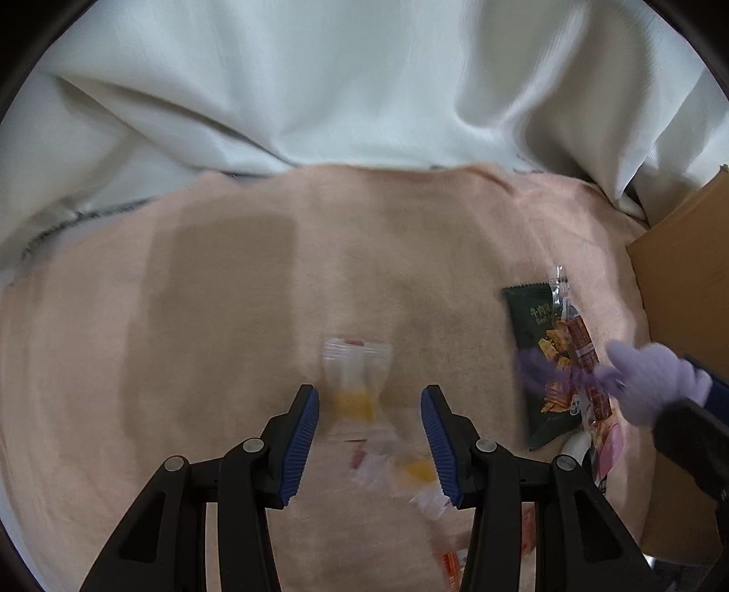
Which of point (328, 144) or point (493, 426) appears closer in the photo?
point (493, 426)

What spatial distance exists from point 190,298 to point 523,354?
0.195m

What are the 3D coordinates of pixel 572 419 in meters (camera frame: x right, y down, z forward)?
(0.124, 0.063, 0.128)

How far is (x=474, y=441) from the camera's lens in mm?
76

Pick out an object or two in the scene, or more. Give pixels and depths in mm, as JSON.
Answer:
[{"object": "yellow sweet", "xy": [356, 385], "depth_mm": 134}, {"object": "green cracker packet", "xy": [542, 360], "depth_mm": 138}]

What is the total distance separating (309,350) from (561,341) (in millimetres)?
145

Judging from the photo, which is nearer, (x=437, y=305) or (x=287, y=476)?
(x=287, y=476)

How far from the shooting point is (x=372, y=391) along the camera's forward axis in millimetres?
134

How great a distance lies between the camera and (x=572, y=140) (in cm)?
16.0

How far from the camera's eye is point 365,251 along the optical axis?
0.157 metres

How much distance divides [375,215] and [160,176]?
0.173 metres

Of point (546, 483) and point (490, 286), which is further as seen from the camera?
point (490, 286)

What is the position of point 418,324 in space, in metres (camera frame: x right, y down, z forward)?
(0.027, 0.004, 0.146)

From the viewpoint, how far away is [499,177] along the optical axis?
7.10 inches

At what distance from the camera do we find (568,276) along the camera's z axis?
0.165 m

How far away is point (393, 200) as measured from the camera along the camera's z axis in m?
0.170

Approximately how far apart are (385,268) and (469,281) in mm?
50

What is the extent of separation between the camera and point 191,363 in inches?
5.04
